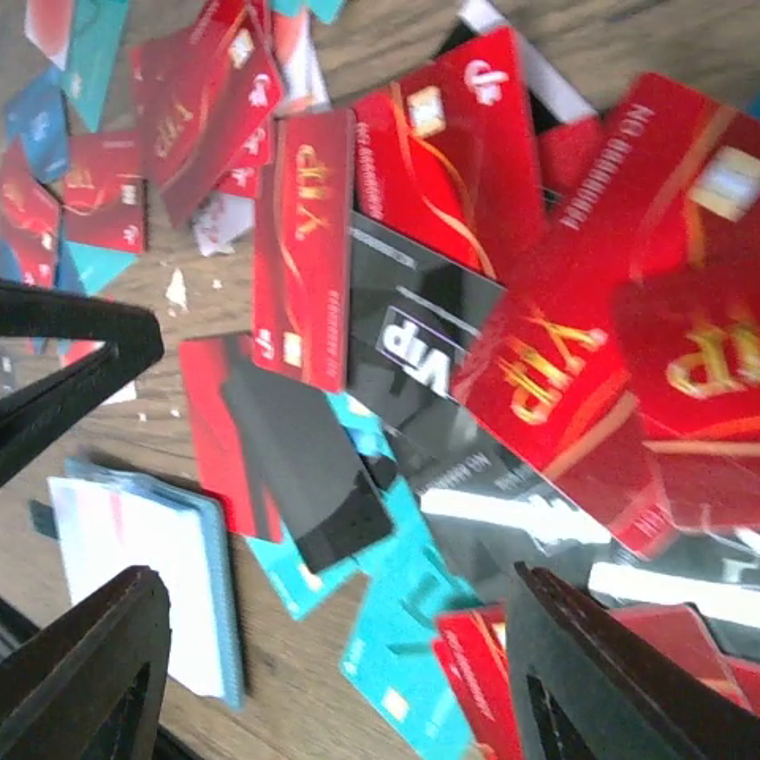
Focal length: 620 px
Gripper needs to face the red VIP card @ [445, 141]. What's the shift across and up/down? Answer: The move is 2.7 centimetres to the right and 6.0 centimetres up.
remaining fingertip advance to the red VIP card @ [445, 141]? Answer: Around 9.8 centimetres to go.
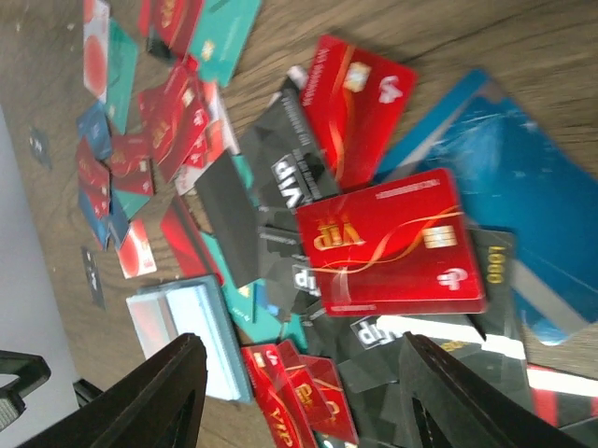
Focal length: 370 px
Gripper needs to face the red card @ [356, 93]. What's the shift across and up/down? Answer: The move is 2.4 centimetres to the right and 5.5 centimetres up.
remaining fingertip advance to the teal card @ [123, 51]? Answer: Around 26.6 centimetres to go.
